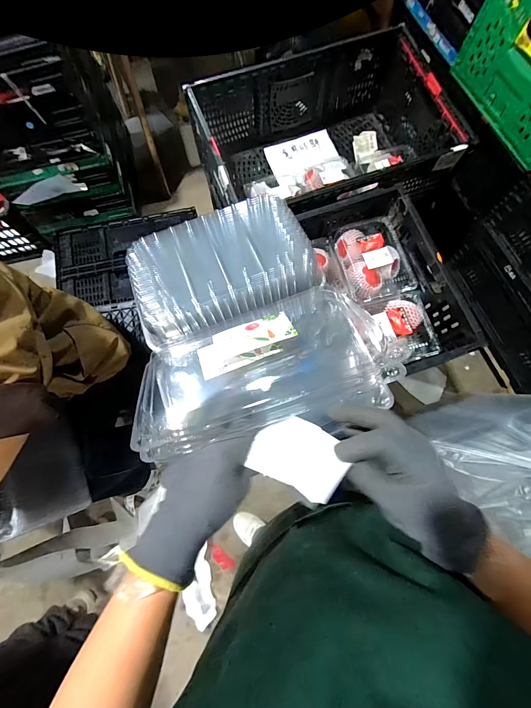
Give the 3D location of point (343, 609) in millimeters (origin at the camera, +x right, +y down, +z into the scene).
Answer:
(56, 182, 217)

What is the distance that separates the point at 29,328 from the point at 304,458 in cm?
54.0

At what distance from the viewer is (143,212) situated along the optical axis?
4.834 ft

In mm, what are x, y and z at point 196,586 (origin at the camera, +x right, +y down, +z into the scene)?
(-239, 808, 1058)

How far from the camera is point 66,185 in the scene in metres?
1.128

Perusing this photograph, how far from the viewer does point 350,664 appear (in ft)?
0.584

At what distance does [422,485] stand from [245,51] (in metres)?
1.971

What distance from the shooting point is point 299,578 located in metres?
0.282

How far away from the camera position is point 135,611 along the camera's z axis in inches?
9.07

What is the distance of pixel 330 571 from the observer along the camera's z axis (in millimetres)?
273

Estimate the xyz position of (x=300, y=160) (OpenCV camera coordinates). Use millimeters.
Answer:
(109, -611, 963)

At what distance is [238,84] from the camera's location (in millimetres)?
793

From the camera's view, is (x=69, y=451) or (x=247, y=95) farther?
(x=247, y=95)

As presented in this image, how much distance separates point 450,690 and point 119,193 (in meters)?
1.488

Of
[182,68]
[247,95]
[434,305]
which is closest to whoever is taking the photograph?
[434,305]

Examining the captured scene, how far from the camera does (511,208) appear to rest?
92.2 centimetres

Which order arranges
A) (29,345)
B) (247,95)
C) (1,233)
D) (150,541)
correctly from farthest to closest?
(1,233), (247,95), (29,345), (150,541)

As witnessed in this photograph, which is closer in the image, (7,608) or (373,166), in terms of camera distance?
(373,166)

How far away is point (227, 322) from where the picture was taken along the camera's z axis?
424 millimetres

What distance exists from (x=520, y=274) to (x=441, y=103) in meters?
0.562

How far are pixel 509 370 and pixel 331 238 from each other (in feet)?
3.066

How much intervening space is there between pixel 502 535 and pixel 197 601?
3.110 ft

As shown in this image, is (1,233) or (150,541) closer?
(150,541)
